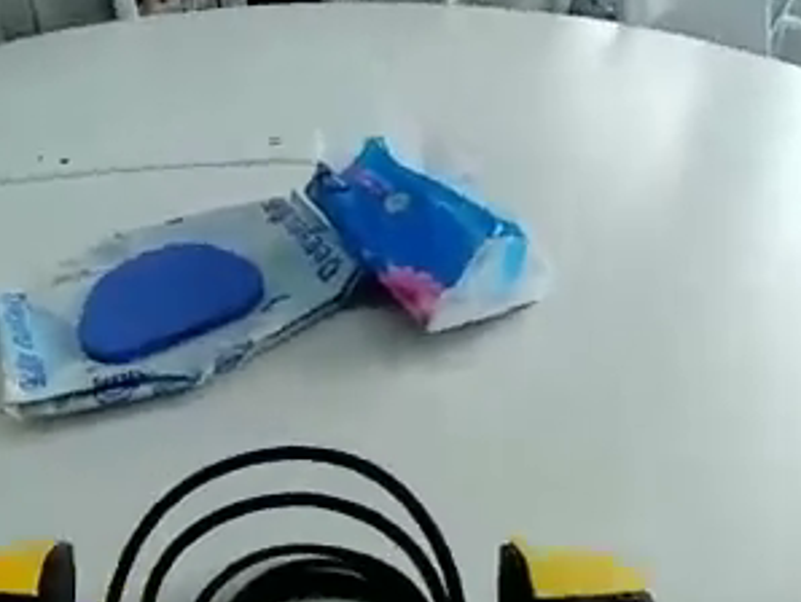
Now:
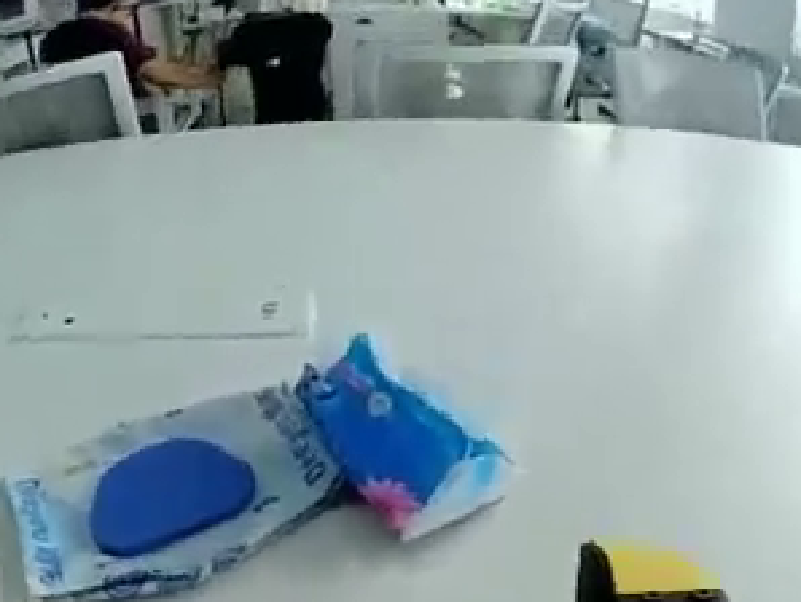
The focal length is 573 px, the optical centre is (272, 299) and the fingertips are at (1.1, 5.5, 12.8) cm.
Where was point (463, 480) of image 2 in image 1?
[492, 264]
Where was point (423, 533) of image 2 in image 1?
[450, 326]
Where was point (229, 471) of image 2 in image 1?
[234, 272]
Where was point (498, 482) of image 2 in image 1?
[530, 277]
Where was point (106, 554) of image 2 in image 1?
[95, 361]
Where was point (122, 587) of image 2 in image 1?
[113, 390]
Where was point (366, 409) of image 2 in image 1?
[383, 207]
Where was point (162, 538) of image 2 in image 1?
[159, 342]
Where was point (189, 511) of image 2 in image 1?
[189, 313]
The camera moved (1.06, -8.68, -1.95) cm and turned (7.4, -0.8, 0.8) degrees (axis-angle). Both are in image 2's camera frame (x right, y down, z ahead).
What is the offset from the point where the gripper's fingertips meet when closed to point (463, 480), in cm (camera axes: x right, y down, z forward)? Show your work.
Same point in image 1: (492, 264)
Lens distortion: too large to triangulate
Estimated depth ≈ 31.1 cm
Right of the camera ≈ 11.2 cm
Down from the camera ≈ 10.6 cm
From the fingertips = (right, down, depth) − fingertips = (11.2, 10.6, 31.1) − (1.1, 5.5, 12.8) = (10.1, 5.1, 18.3) cm
Between the fingers? no
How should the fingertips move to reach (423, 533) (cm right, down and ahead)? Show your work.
Same point in image 1: (450, 326)
Lens distortion: too large to triangulate
Estimated depth ≈ 31.5 cm
Right of the camera ≈ 9.0 cm
Down from the camera ≈ 14.0 cm
From the fingertips = (right, down, depth) − fingertips = (9.0, 14.0, 31.5) − (1.1, 5.5, 12.8) = (7.9, 8.5, 18.7) cm
Between the fingers? no
